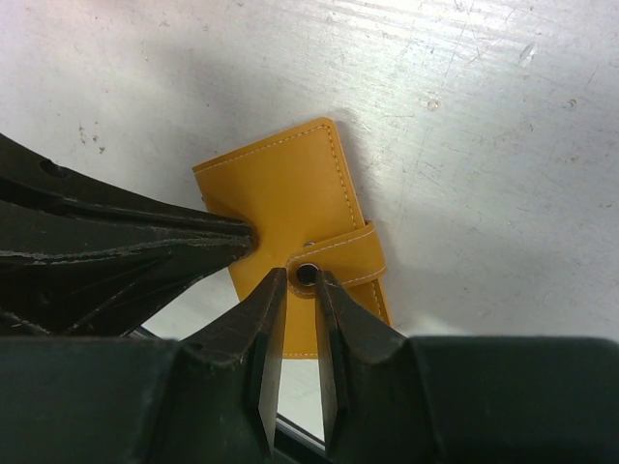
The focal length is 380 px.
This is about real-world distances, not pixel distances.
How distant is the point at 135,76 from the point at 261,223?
10.3cm

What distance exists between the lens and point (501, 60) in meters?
0.126

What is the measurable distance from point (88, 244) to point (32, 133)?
177mm

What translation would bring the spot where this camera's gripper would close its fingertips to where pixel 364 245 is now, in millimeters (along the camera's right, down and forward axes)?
(25, -13, 2)

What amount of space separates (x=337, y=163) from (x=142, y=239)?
7.9 centimetres

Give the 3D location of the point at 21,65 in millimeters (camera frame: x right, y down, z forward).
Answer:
(-173, -100, 228)

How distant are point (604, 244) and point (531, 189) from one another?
1.19 inches

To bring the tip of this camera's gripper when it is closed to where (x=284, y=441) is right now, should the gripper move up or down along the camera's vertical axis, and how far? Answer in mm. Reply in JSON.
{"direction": "down", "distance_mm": 116}

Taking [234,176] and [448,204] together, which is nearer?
[448,204]

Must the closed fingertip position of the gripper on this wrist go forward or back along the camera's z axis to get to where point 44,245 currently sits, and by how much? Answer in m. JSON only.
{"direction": "back", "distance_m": 0.038}

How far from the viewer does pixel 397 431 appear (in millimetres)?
39

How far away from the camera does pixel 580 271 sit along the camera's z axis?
13.6 centimetres

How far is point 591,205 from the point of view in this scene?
0.129m

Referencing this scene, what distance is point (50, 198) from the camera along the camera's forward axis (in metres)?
0.123

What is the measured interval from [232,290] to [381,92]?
0.130 meters

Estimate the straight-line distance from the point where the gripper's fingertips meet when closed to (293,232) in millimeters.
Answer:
27

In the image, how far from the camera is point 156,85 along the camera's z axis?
7.50 inches

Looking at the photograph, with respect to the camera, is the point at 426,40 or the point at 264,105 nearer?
the point at 426,40

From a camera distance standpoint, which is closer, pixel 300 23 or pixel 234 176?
pixel 300 23

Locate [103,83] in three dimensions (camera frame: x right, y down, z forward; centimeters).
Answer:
(-11.1, -8.0, 20.5)

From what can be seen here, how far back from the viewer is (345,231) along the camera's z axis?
158mm

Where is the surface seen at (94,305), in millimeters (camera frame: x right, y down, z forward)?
(-82, 29, 145)

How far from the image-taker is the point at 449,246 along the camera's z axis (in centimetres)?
15.4

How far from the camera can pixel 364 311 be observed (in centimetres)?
9.8

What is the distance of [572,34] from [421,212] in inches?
2.93
